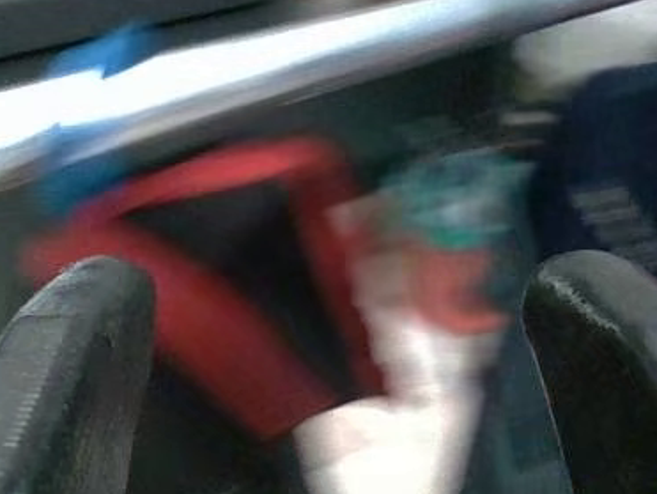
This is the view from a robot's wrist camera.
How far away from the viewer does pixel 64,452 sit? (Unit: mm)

61 mm.

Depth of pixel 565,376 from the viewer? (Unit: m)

I'd say 0.090 m.

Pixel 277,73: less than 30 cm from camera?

Yep.

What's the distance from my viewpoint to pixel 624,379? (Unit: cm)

7.5 cm from the camera.

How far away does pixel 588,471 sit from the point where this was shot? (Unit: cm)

About 8.5 cm from the camera.

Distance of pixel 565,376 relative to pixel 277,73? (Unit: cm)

About 15.1 cm apart.

